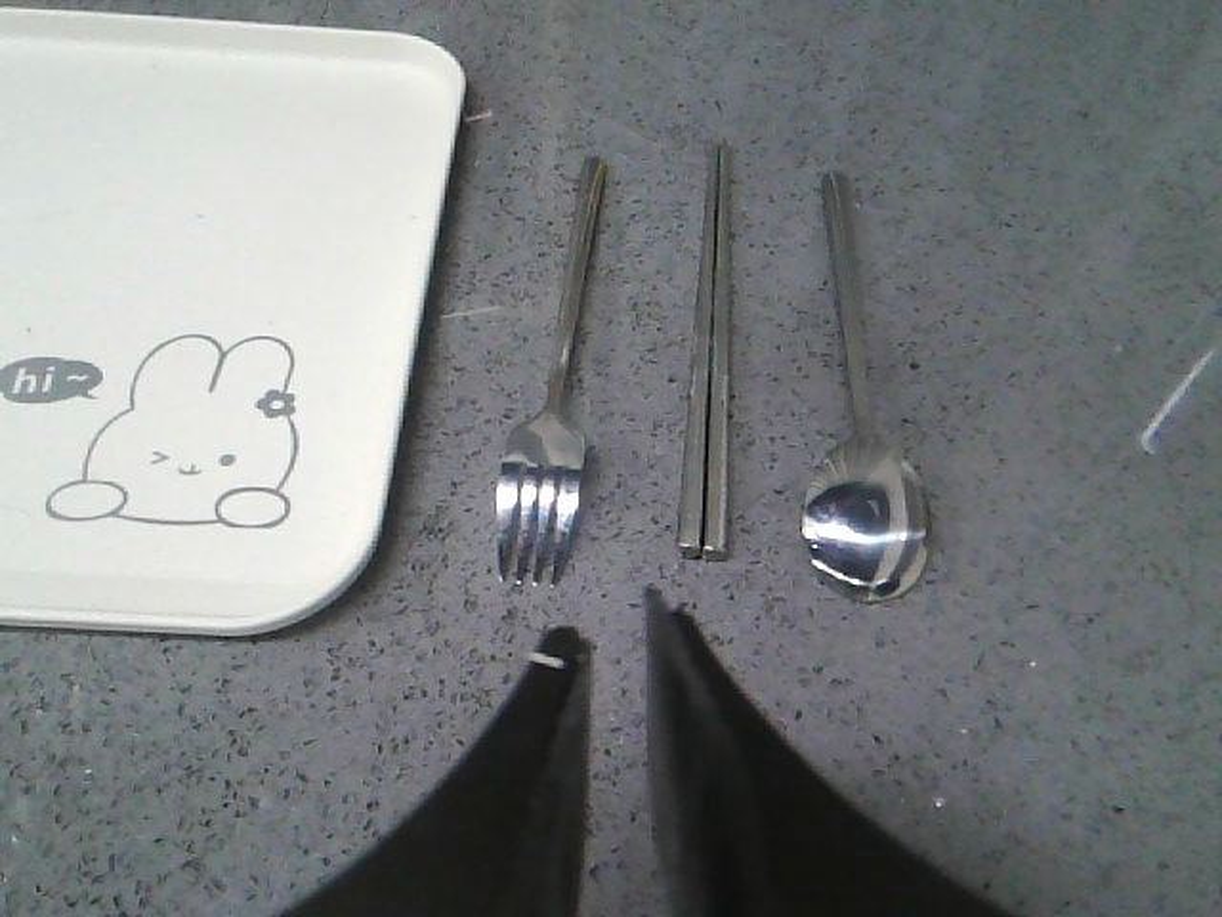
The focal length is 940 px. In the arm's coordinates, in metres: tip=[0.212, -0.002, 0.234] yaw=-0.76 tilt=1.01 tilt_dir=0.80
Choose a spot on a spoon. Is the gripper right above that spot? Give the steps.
Spoon: at (867, 511)
Where the gripper would land: (629, 694)
Offset right in the picture ≈ 0.074 m
Offset up in the picture ≈ 0.104 m
Picture right, in the arm's axes = (cos(yaw), sin(yaw)) = (cos(-0.76), sin(-0.76)) = (0.725, -0.689)
Picture up, in the arm's axes = (-sin(yaw), cos(yaw)) = (0.689, 0.725)
Move = offset right × picture right + offset up × picture up = 0.074 × (0.725, -0.689) + 0.104 × (0.689, 0.725) = (0.125, 0.024) m
Target = tip + move = (0.212, -0.002) + (0.125, 0.024) = (0.337, 0.022) m
Distance to move = √(0.125² + 0.024²) = 0.127 m
Lined up (within 0.02 m)? 0.127 ≥ 0.02, so no
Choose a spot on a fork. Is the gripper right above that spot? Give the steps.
Fork: at (545, 449)
Where the gripper would land: (629, 694)
Offset right in the picture ≈ -0.021 m
Offset up in the picture ≈ 0.124 m
Picture right, in the arm's axes = (cos(yaw), sin(yaw)) = (cos(-0.76), sin(-0.76)) = (0.725, -0.689)
Picture up, in the arm's axes = (-sin(yaw), cos(yaw)) = (0.689, 0.725)
Move = offset right × picture right + offset up × picture up = -0.021 × (0.725, -0.689) + 0.124 × (0.689, 0.725) = (0.070, 0.104) m
Target = tip + move = (0.212, -0.002) + (0.070, 0.104) = (0.282, 0.102) m
Distance to move = √(0.070² + 0.104²) = 0.125 m
Lined up (within 0.02 m)? 0.125 ≥ 0.02, so no
